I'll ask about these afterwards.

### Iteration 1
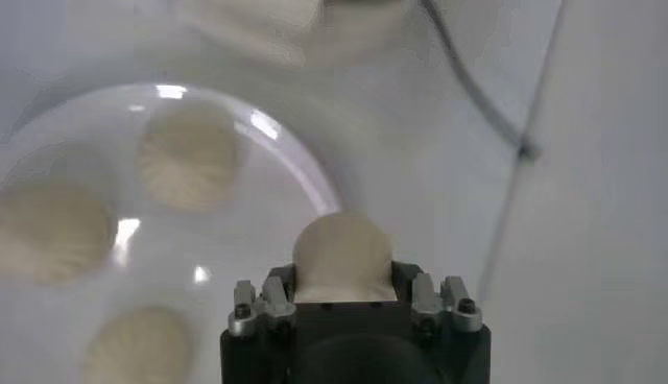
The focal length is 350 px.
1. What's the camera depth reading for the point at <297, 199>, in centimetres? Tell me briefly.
Estimated at 33.1 centimeters.
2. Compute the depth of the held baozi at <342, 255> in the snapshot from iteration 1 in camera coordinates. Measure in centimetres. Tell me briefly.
I'd say 22.2 centimeters.

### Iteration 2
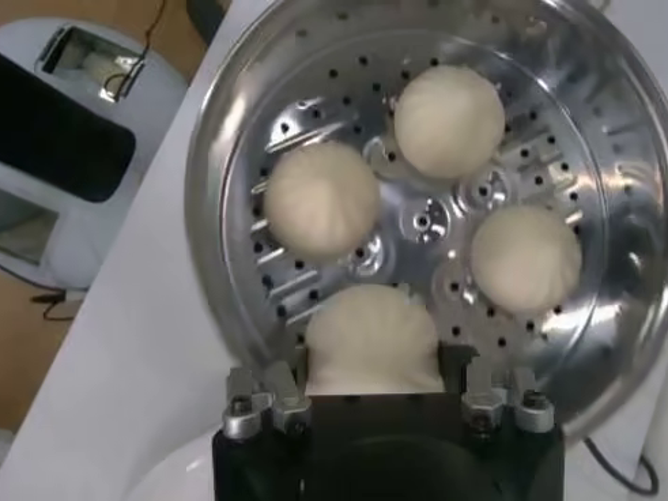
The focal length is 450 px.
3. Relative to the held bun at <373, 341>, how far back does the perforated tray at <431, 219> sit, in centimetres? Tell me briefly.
The perforated tray at <431, 219> is 9.2 centimeters farther back.
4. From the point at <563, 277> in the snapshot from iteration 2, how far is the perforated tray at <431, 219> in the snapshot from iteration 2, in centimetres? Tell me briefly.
Approximately 9.5 centimeters.
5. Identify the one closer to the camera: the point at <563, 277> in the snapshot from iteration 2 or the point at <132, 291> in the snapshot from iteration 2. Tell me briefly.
The point at <563, 277> in the snapshot from iteration 2, I think.
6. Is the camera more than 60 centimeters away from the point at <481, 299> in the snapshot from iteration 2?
No
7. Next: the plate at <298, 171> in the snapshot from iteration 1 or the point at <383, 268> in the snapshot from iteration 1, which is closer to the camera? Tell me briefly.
The point at <383, 268> in the snapshot from iteration 1 is closest.
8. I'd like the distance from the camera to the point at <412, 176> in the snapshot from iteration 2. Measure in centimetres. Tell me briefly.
31.9 centimeters from the camera.
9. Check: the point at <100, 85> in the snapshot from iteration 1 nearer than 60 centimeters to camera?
Yes
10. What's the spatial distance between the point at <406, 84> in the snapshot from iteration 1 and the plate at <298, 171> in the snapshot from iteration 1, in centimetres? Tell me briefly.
Around 15.9 centimeters.
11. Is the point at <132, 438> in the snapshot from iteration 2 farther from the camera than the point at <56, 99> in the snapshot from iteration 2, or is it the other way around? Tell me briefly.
I'd go with the point at <56, 99> in the snapshot from iteration 2.
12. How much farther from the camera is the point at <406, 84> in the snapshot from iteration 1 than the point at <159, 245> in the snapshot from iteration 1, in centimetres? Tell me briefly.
About 6.7 centimeters.
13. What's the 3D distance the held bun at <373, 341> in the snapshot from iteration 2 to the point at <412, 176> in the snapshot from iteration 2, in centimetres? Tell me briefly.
It's about 14.1 centimeters.
